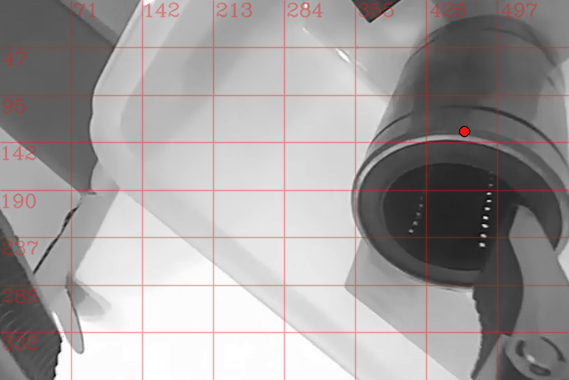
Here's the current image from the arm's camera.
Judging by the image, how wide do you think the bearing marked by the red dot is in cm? around 4.8 cm
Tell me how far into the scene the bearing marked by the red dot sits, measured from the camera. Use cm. around 11.4 cm
